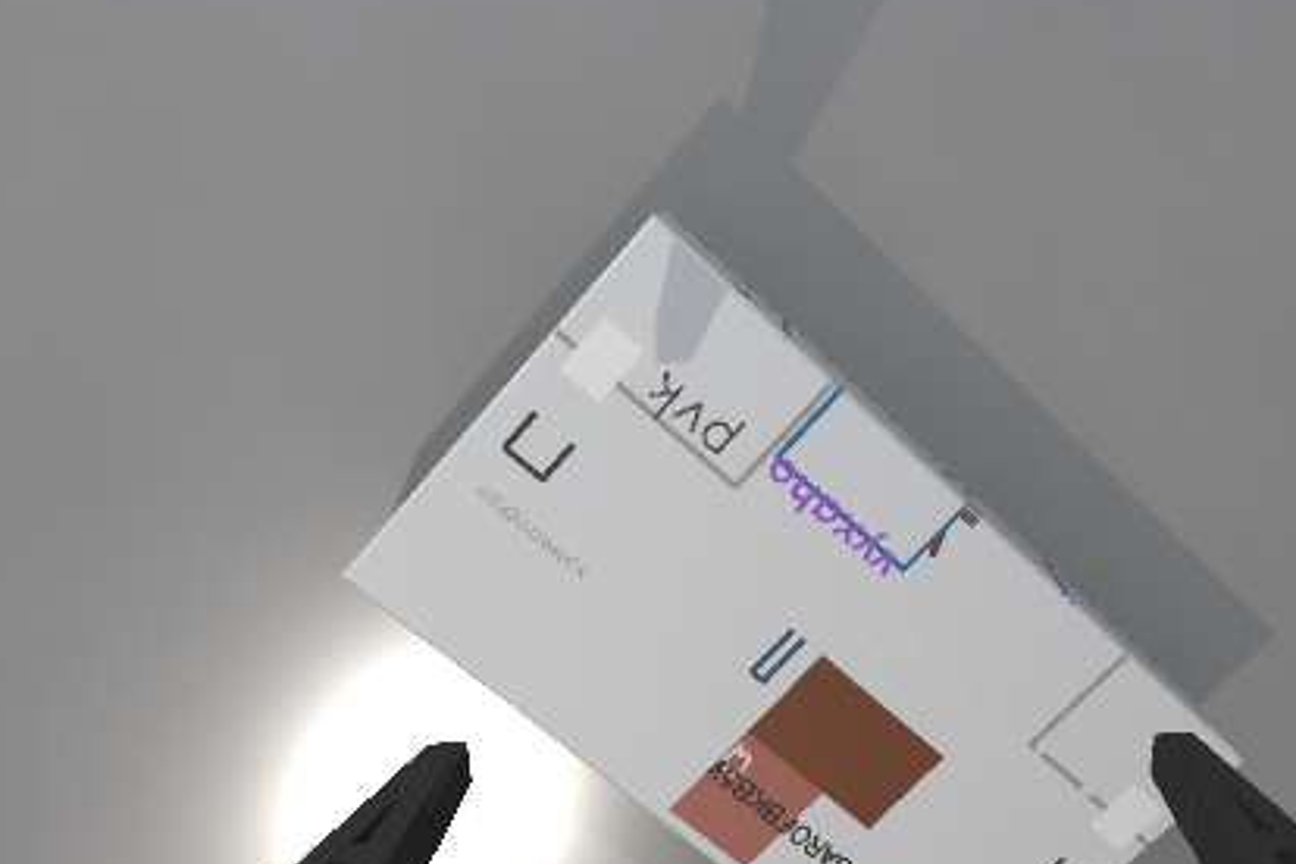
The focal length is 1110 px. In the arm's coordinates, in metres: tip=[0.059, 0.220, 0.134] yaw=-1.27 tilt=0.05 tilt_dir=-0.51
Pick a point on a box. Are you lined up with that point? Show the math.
Box: pixel (787, 630)
Going straight down, the gripper lands at: (796, 592)
Gap right in the picture ≈ -0.002 m
Gap up in the picture ≈ -0.007 m
Picture right, in the arm's axes = (cos(yaw), sin(yaw)) = (cos(-1.27), sin(-1.27)) = (0.296, -0.955)
Picture up, in the arm's axes = (-sin(yaw), cos(yaw)) = (0.955, 0.296)
Move = gap right × picture right + gap up × picture up = -0.002 × (0.296, -0.955) + (-0.007) × (0.955, 0.296) = (-0.007, 0.000) m
New position = tip + move = (0.059, 0.220) + (-0.007, 0.000) = (0.052, 0.220) m
Length of the move = √((-0.007)² + 0.000²) = 0.007 m
Lined up (within 0.02 m)? 0.007 < 0.02, so yes
